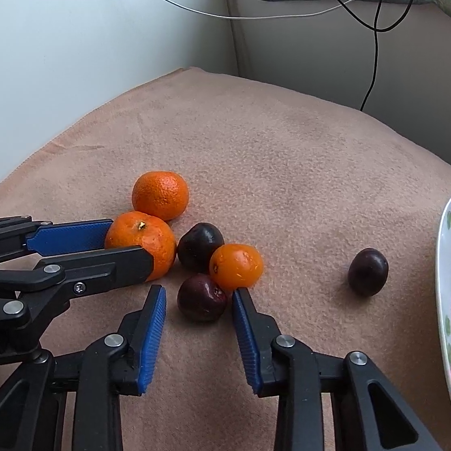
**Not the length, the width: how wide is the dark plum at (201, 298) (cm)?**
2.5

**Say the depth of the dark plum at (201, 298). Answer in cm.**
11.2

